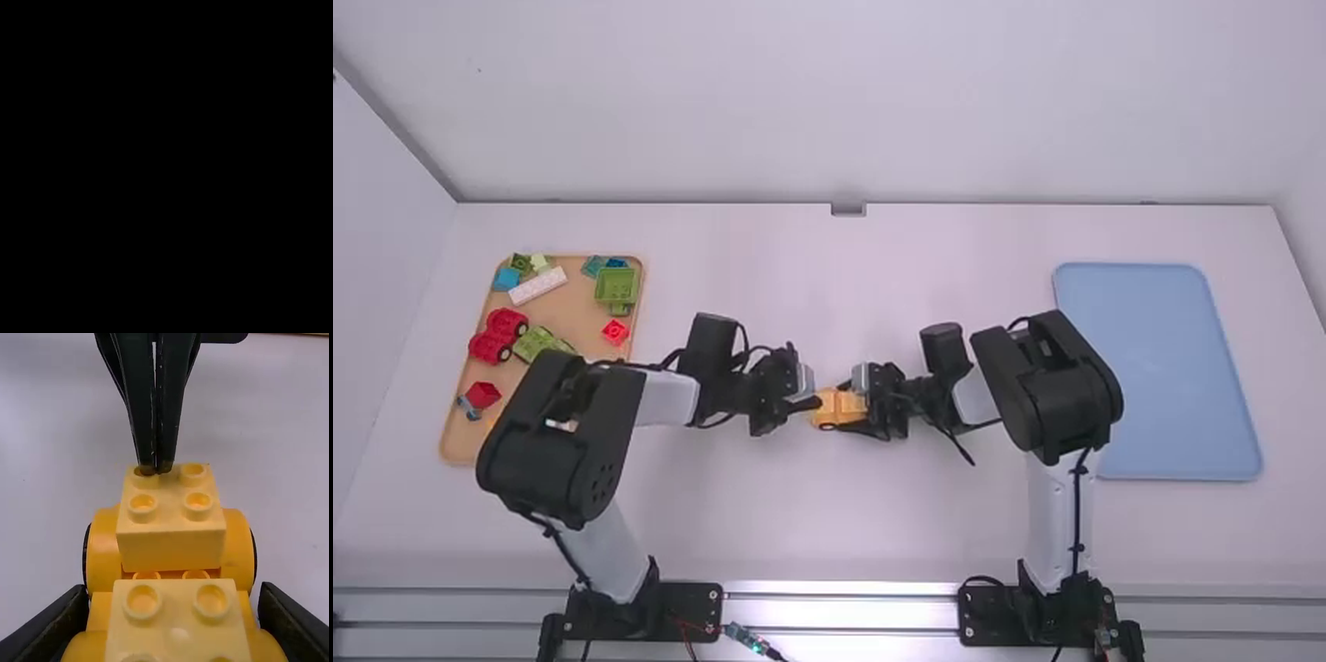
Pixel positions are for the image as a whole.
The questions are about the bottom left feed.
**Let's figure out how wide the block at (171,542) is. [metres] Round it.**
0.03

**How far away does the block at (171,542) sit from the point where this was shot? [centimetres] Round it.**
8

